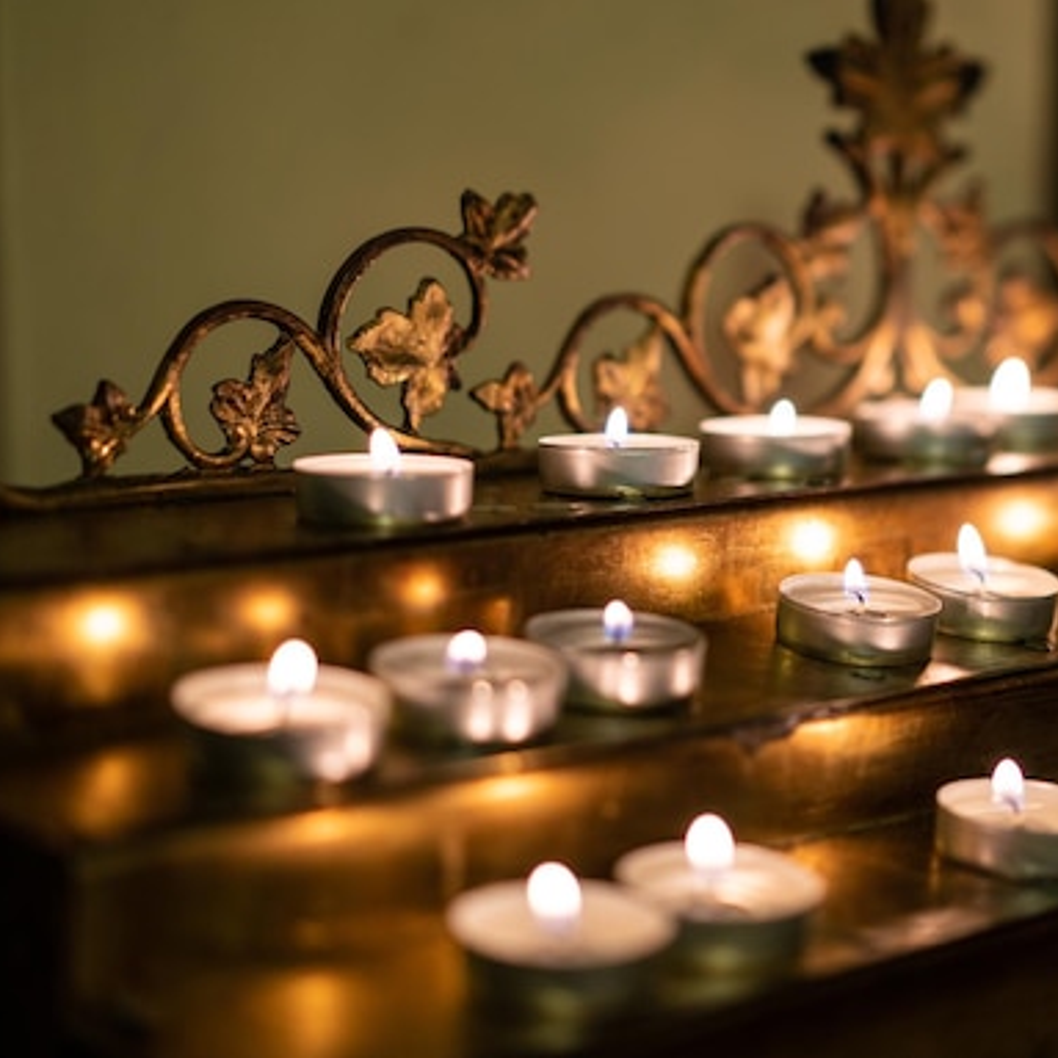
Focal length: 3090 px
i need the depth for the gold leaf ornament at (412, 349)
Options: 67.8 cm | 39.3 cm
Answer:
67.8 cm
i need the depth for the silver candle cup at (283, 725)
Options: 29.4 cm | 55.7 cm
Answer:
55.7 cm
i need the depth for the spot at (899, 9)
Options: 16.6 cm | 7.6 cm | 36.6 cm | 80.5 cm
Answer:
80.5 cm
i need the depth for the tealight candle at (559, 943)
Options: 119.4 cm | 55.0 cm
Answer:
55.0 cm
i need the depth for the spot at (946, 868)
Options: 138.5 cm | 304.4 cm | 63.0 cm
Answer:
63.0 cm
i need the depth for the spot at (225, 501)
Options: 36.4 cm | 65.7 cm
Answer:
65.7 cm
